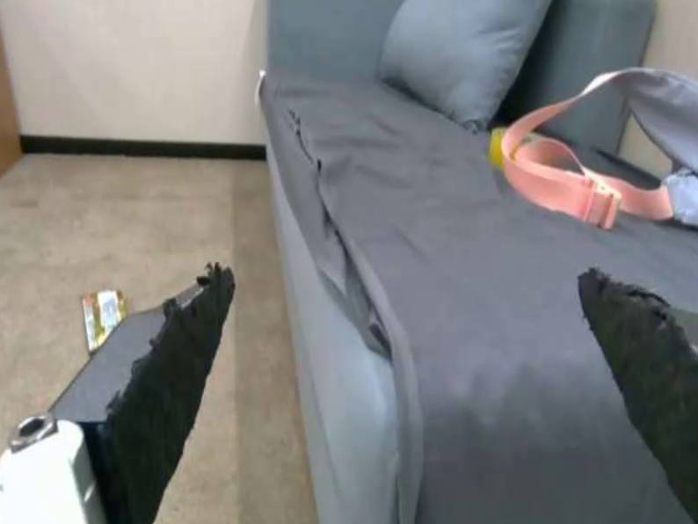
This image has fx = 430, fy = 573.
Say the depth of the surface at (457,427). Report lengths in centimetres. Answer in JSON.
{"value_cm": 30.4}
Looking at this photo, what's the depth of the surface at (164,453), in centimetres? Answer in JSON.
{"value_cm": 9.1}
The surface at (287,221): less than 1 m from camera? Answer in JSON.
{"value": true}
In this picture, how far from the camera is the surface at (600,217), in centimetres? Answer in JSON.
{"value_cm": 60.3}
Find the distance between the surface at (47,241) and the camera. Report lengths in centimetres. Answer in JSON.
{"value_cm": 111.4}
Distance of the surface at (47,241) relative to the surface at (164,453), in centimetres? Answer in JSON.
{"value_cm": 124.8}
